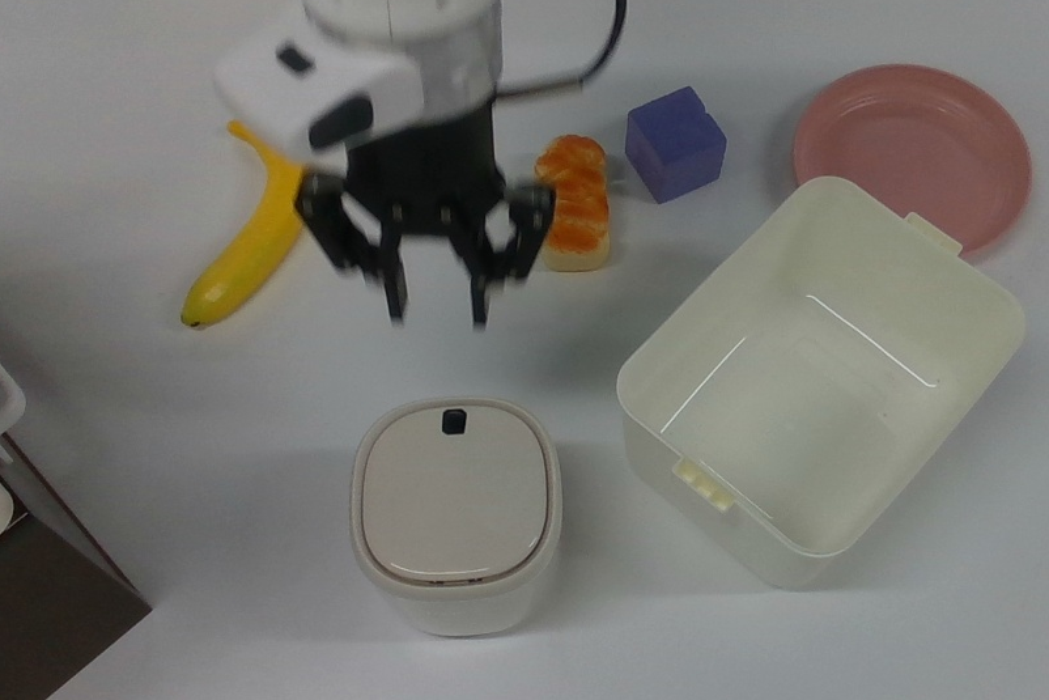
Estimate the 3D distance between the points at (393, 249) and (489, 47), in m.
0.148
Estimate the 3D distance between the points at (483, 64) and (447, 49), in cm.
2.7
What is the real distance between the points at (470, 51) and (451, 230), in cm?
12.4
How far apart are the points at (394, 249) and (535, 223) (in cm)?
8.0
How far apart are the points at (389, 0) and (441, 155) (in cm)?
9.1
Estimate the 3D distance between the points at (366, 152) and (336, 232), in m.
0.086
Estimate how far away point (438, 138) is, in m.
0.549
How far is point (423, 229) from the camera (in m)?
0.629
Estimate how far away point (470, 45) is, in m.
0.513
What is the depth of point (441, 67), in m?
0.512
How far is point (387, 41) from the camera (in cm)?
49.5
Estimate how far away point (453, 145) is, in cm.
55.7
